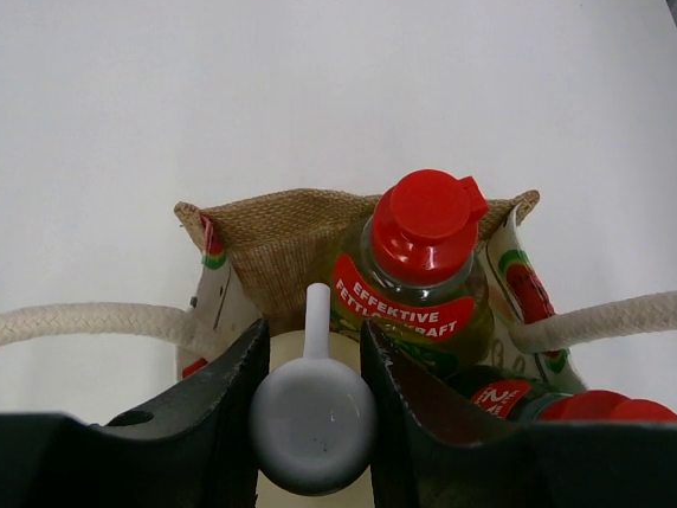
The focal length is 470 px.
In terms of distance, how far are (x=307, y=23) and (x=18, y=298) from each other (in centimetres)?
33.3

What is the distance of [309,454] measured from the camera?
0.094m

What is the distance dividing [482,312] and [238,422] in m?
0.105

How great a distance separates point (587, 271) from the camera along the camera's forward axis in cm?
32.9

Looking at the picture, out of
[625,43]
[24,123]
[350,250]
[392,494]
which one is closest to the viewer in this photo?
[392,494]

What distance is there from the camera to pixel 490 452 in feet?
0.138

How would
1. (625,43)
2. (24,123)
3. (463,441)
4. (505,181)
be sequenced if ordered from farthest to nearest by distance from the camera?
(625,43) → (24,123) → (505,181) → (463,441)

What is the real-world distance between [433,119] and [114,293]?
0.281m

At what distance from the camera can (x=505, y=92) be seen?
1.292 ft

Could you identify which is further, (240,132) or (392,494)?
(240,132)

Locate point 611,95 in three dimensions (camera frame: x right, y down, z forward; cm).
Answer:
(22.7, -13.2, 39.2)

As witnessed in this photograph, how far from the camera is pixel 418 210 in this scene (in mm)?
119

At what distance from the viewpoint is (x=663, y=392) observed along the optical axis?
0.296 meters

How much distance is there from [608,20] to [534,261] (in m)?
0.257

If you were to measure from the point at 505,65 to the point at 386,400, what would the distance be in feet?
1.273

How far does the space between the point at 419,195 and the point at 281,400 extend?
0.061 m

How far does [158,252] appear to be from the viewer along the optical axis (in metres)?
0.337

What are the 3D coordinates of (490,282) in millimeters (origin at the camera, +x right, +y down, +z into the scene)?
(61, 11, 186)

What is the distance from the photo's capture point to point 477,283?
0.158 m

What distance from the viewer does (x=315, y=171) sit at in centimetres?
36.4

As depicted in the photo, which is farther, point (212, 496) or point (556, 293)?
point (556, 293)

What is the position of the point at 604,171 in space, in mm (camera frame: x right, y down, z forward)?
(205, -64, 362)
